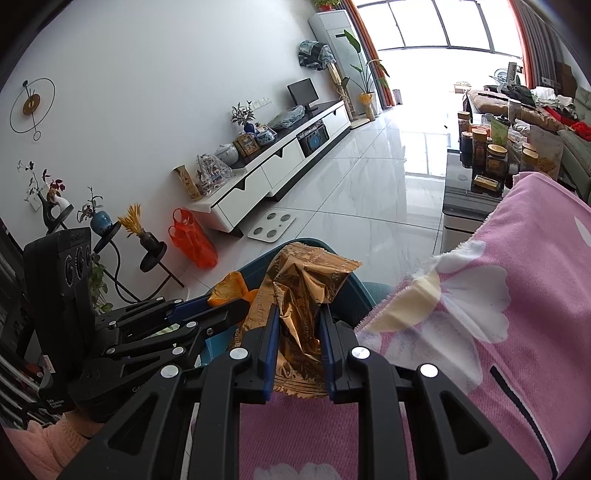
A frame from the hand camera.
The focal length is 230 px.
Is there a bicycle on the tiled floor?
No, there is not.
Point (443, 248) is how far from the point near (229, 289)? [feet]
2.3
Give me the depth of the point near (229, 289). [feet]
0.6
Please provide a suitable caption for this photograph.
A black gripper holds a crumpled, shiny wrapper in a bright living room.
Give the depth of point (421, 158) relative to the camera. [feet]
4.9
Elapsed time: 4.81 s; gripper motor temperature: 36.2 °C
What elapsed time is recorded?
4.81 s
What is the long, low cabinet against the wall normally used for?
It is normally used for storing household items and for supporting a television or decorations.
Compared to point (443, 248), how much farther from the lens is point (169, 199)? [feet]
2.4
